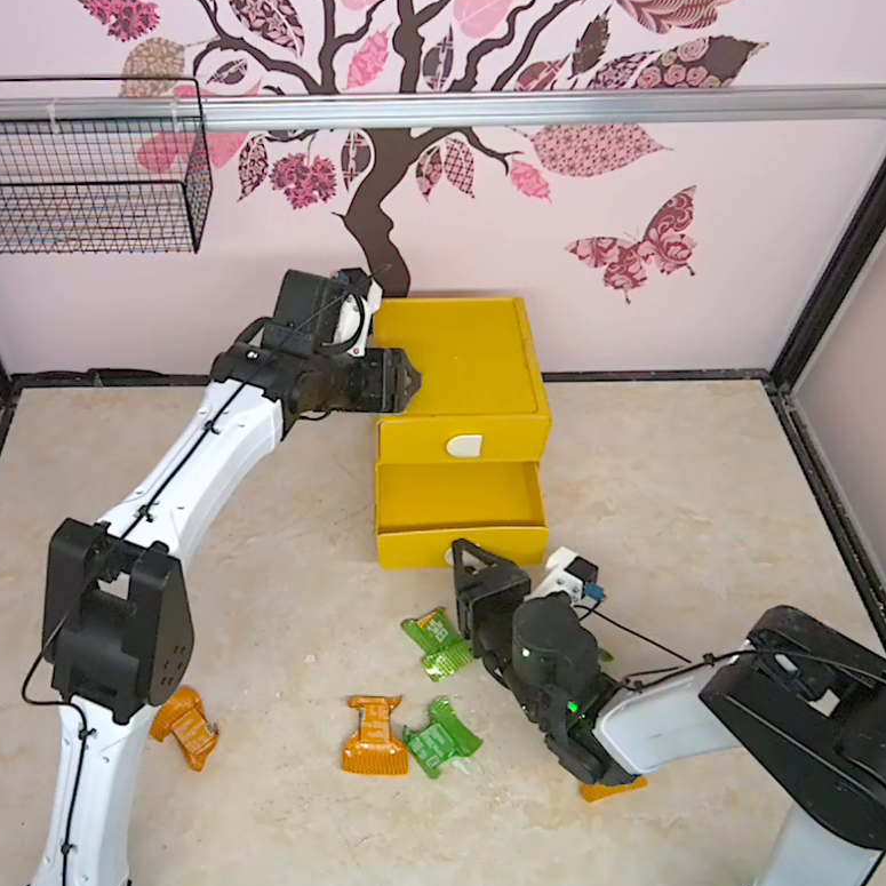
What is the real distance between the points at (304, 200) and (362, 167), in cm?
9.0
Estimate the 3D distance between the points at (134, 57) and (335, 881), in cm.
90.3
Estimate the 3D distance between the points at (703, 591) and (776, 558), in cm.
11.5
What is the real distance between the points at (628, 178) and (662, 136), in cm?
6.0
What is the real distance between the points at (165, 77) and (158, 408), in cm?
45.0
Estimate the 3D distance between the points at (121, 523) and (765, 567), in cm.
81.5
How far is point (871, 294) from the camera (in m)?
1.10
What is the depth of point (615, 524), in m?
1.07
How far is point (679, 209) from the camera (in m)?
1.08
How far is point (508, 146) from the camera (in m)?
1.02
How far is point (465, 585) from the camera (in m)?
0.83
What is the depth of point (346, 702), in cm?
90.9
